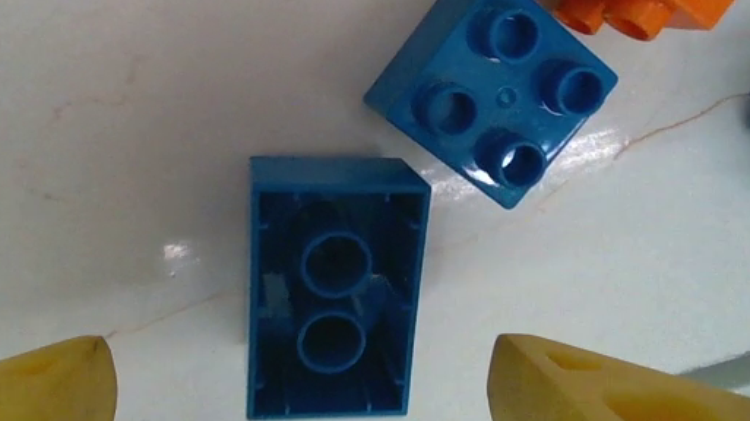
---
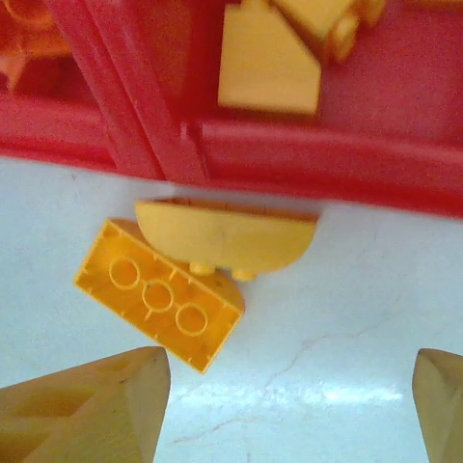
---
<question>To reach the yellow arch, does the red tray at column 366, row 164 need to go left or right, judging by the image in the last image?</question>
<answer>left</answer>
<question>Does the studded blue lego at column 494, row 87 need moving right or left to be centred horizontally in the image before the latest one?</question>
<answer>left</answer>
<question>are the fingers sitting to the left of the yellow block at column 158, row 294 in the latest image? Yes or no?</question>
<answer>no</answer>
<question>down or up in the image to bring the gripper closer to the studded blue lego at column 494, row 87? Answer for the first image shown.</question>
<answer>up</answer>
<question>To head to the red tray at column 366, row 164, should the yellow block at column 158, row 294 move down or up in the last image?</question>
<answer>up</answer>
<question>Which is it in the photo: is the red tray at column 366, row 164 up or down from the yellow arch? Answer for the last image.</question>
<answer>up</answer>
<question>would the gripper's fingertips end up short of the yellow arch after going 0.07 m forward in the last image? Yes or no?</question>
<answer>no</answer>
